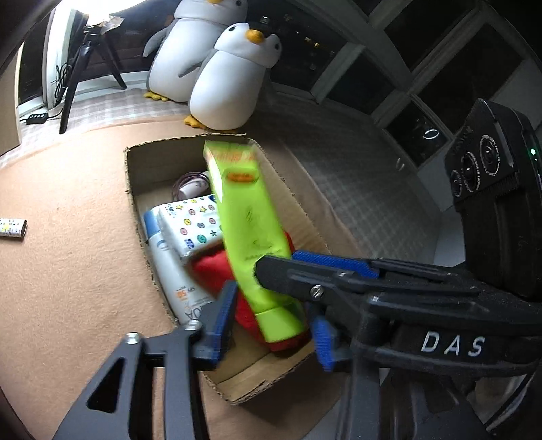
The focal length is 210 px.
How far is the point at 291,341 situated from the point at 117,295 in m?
0.176

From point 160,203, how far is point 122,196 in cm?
5.4

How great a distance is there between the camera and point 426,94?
0.879 m

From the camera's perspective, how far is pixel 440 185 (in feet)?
3.318

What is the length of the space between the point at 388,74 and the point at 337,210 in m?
0.980

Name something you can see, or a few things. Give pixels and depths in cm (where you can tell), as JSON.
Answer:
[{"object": "small pouch", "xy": [219, 272], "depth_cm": 16.0}, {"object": "tan blanket", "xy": [68, 237]}, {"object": "white sunscreen tube", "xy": [169, 267], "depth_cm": 16.9}, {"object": "tissue pack", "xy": [192, 223], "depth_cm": 16.9}, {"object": "box", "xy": [135, 189]}]

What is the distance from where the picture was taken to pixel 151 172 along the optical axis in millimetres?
218

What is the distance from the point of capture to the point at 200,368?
61 millimetres

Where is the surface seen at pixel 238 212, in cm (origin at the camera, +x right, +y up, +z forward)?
(-2.1, 1.2, 12.9)

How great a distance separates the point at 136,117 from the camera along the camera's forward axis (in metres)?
0.277

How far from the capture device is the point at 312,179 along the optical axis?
1.304ft

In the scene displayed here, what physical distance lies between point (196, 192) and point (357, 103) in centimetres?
114.0

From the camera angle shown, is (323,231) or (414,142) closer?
(323,231)

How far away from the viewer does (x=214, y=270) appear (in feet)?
0.527

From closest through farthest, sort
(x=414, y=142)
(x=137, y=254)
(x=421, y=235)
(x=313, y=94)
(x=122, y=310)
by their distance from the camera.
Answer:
(x=122, y=310) < (x=137, y=254) < (x=421, y=235) < (x=313, y=94) < (x=414, y=142)

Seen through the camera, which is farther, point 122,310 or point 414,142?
point 414,142

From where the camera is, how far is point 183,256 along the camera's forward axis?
15.3cm

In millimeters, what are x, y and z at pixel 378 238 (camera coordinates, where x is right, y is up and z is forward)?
(240, -17, 429)
